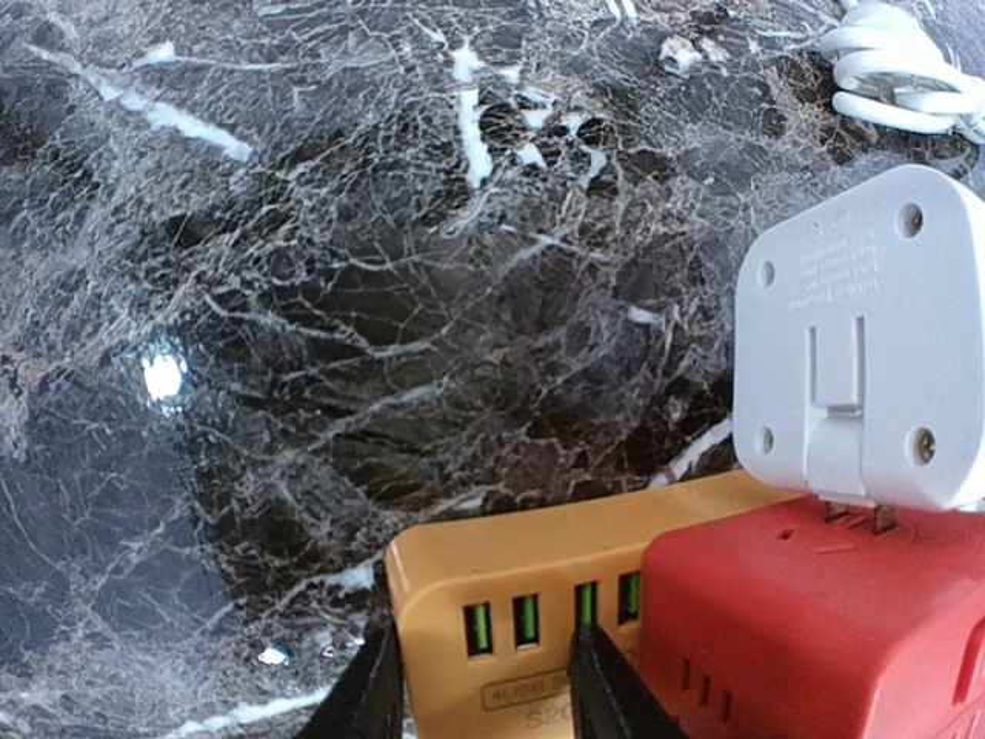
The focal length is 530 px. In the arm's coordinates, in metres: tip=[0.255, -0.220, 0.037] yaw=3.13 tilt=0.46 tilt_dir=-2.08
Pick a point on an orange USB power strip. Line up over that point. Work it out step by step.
Orange USB power strip: pixel (494, 593)
Where the gripper would land: (491, 651)
Gap right in the image: about 0.001 m
Gap up in the image: about 0.014 m
Image right, in the arm's axes = (cos(yaw), sin(yaw)) = (cos(3.13), sin(3.13)) = (-1.000, 0.012)
Image up, in the arm's axes = (-sin(yaw), cos(yaw)) = (-0.012, -1.000)
Move = gap right * image right + gap up * image up = 0.001 * (-1.000, 0.012) + 0.014 * (-0.012, -1.000) = (-0.001, -0.014) m
Goal = tip + move = (0.255, -0.220) + (-0.001, -0.014) = (0.254, -0.234) m
Distance to move = sqrt((-0.001)^2 + (-0.014)^2) = 0.014 m
Already lined up (within 0.02 m)? 0.014 < 0.02, so yes
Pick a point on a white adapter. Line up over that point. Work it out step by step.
White adapter: pixel (859, 300)
Where the gripper would land: (491, 651)
Gap right in the image: about 0.059 m
Gap up in the image: about 0.065 m
Image right, in the arm's axes = (cos(yaw), sin(yaw)) = (cos(3.13), sin(3.13)) = (-1.000, 0.012)
Image up, in the arm's axes = (-sin(yaw), cos(yaw)) = (-0.012, -1.000)
Move = gap right * image right + gap up * image up = 0.059 * (-1.000, 0.012) + 0.065 * (-0.012, -1.000) = (-0.060, -0.064) m
Goal = tip + move = (0.255, -0.220) + (-0.060, -0.064) = (0.195, -0.284) m
Distance to move = sqrt((-0.060)^2 + (-0.064)^2) = 0.088 m
Already lined up (within 0.02 m)? 0.088 >= 0.02, so no
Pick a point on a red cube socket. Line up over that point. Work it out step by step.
Red cube socket: pixel (794, 624)
Where the gripper would land: (491, 651)
Gap right in the image: about 0.031 m
Gap up in the image: about 0.020 m
Image right, in the arm's axes = (cos(yaw), sin(yaw)) = (cos(3.13), sin(3.13)) = (-1.000, 0.012)
Image up, in the arm's axes = (-sin(yaw), cos(yaw)) = (-0.012, -1.000)
Move = gap right * image right + gap up * image up = 0.031 * (-1.000, 0.012) + 0.020 * (-0.012, -1.000) = (-0.031, -0.020) m
Goal = tip + move = (0.255, -0.220) + (-0.031, -0.020) = (0.224, -0.240) m
Distance to move = sqrt((-0.031)^2 + (-0.020)^2) = 0.037 m
Already lined up (within 0.02 m)? 0.037 >= 0.02, so no
